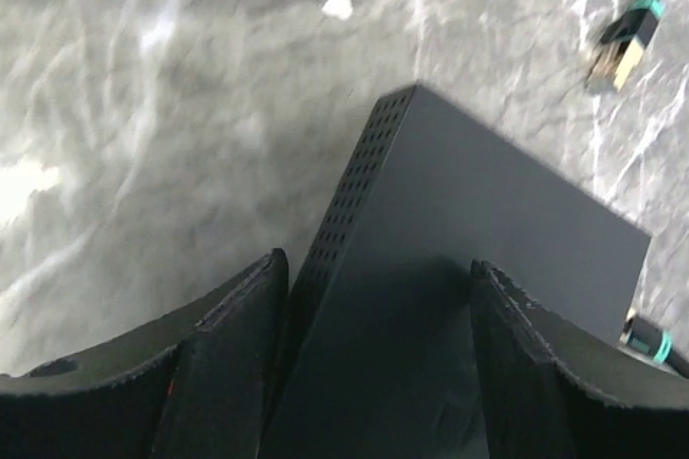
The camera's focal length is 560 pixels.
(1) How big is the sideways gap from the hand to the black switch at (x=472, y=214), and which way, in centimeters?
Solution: 2.6 centimeters to the right
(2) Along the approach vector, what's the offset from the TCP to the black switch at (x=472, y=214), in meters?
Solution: around 0.014 meters
